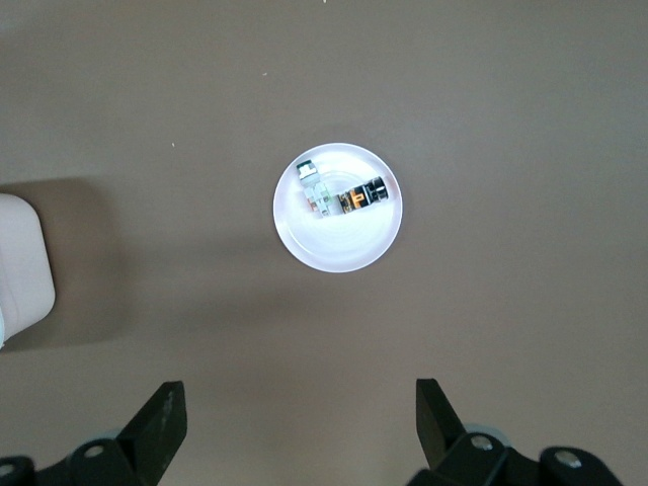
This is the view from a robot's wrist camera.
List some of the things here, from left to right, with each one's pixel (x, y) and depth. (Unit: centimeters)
1. white plastic container: [26, 286]; 52.9 cm
2. white round plate: [339, 242]; 58.2 cm

